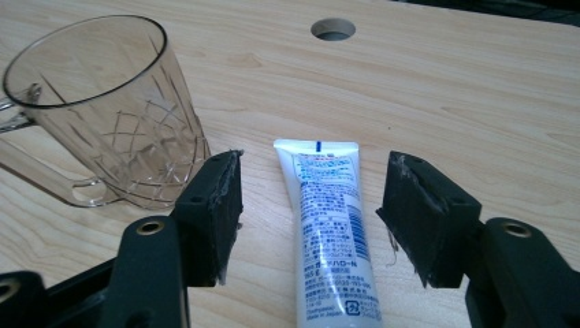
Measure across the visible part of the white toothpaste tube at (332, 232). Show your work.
Actual size ≈ 3.6 cm
Edges: (295, 237), (363, 229)
Size in the image = √((363 − 295)² + (237 − 229)²) = 68 px
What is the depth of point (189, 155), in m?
0.188
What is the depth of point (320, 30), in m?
0.347
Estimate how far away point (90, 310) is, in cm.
6.1
